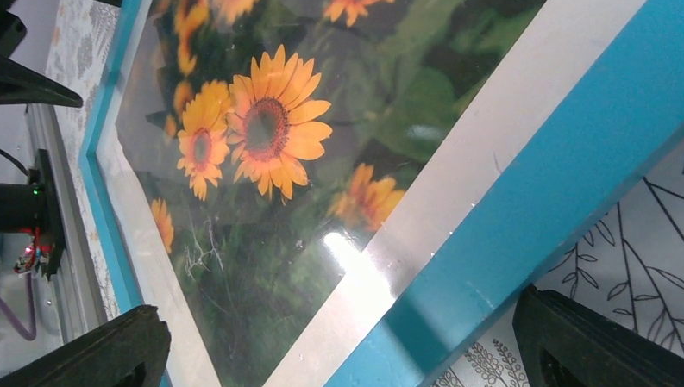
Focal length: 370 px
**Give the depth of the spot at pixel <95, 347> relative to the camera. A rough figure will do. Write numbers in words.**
Seven centimetres

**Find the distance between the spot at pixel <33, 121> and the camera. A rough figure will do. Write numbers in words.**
Sixty centimetres

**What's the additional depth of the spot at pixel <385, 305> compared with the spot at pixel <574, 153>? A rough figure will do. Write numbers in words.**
Four centimetres

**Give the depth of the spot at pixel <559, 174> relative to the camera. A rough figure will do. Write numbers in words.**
Eight centimetres

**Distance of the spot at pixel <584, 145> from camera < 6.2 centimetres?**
No

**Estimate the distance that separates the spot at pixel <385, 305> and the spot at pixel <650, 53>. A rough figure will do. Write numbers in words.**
Nine centimetres

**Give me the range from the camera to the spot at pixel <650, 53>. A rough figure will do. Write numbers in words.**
Seven centimetres

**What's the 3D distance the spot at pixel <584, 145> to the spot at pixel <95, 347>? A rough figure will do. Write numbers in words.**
Eleven centimetres

